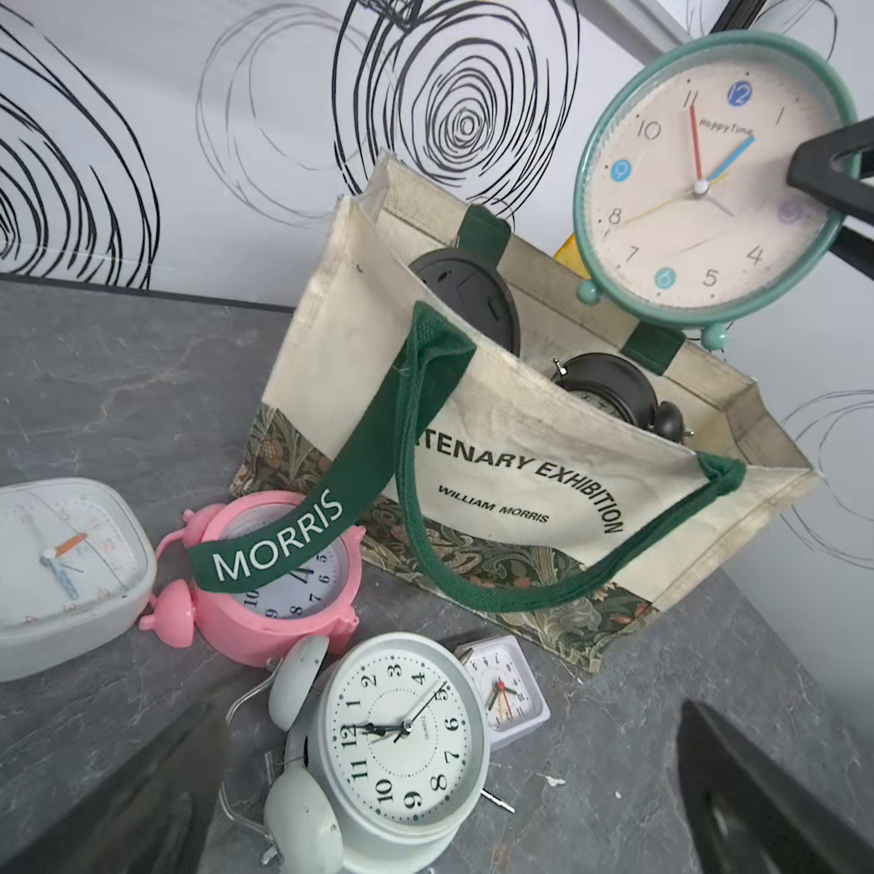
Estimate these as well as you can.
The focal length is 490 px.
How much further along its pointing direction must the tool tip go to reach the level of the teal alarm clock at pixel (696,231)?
About 20.0 cm
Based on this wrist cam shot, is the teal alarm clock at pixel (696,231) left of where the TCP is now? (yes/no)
No
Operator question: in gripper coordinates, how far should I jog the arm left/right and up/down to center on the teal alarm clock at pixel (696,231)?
12.2 cm to the right, 6.5 cm up
